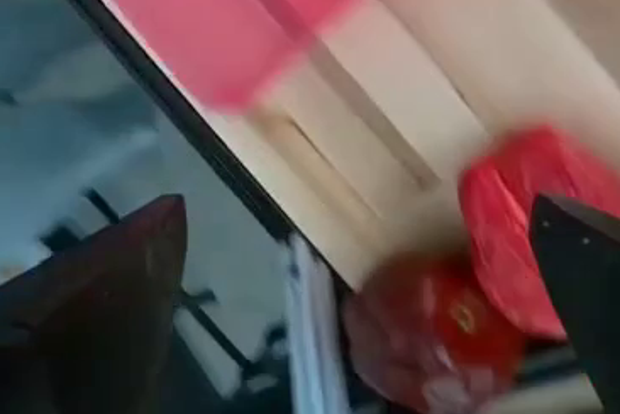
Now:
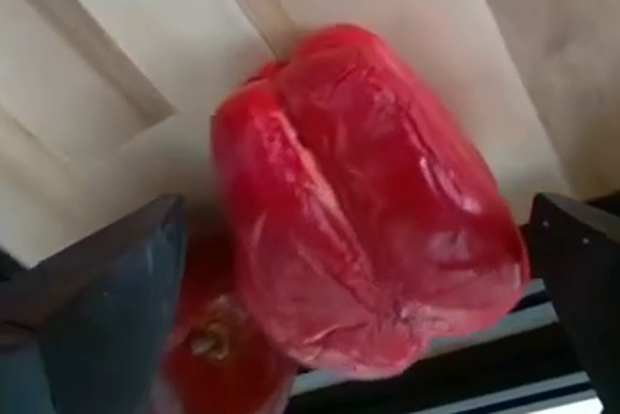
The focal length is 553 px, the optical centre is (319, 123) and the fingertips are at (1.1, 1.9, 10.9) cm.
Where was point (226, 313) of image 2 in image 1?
[470, 299]
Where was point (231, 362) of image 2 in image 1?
[474, 332]
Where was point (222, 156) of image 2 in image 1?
[466, 208]
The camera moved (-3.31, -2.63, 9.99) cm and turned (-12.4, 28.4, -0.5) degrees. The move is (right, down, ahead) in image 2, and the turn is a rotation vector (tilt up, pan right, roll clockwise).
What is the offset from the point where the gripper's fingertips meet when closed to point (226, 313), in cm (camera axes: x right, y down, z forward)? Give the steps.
Same point in image 1: (470, 299)
Lens distortion: small
With the camera's turn undone = (470, 299) rotated by (12.4, -28.4, 0.5) degrees = (188, 171)
Disparity in y = 171 - 313 = -142 px
Pixels from centre = 171 - 123 = 48 px
Depth = (focal length * move down - pixels from centre * move ahead) / disparity = (553 * (-2.63) - 48 * 9.99) / (-142) = (-1454.39 - 479.52) / (-142) = -1933.91 / (-142) = 13.6 cm
Right of the camera = (x - centre x) * depth / focal length = (226 - 319) * 13.6 / 553 = -2.3 cm
Down from the camera = (y - centre y) * depth / focal length = (313 - 123) * 13.6 / 553 = 4.7 cm
From the fingertips = (right, down, depth) - fingertips = (-2.3, 4.7, 13.6) - (1.1, 1.9, 10.9) = (-3.4, 2.8, 2.7) cm
Between the fingers? no
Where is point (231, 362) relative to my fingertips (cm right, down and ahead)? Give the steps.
Same point in image 1: (474, 332)
Lens distortion: small
With the camera's turn undone = (474, 332) rotated by (12.4, -28.4, 0.5) degrees = (191, 200)
Disparity in y = 200 - 362 = -162 px
Pixels from centre = 200 - 123 = 77 px
Depth = (focal length * move down - pixels from centre * move ahead) / disparity = (553 * (-2.63) - 77 * 9.99) / (-162) = (-1454.39 - 769.23) / (-162) = -2223.62 / (-162) = 13.7 cm
Right of the camera = (x - centre x) * depth / focal length = (231 - 319) * 13.7 / 553 = -2.2 cm
Down from the camera = (y - centre y) * depth / focal length = (362 - 123) * 13.7 / 553 = 5.9 cm
From the fingertips = (right, down, depth) - fingertips = (-2.2, 5.9, 13.7) - (1.1, 1.9, 10.9) = (-3.3, 4.0, 2.8) cm
Between the fingers? no
